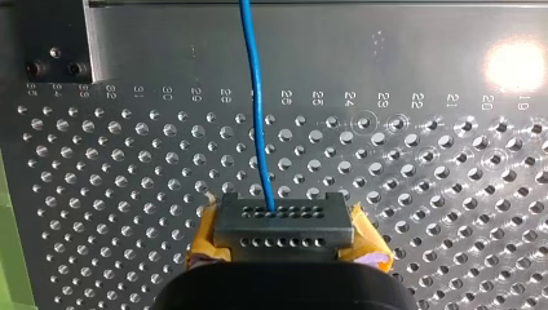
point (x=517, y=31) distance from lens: 8.6 inches
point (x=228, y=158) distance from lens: 10.5 inches
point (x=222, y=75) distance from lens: 9.9 inches
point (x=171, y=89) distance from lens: 10.2 inches
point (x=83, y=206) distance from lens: 11.7 inches
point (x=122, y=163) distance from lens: 11.1 inches
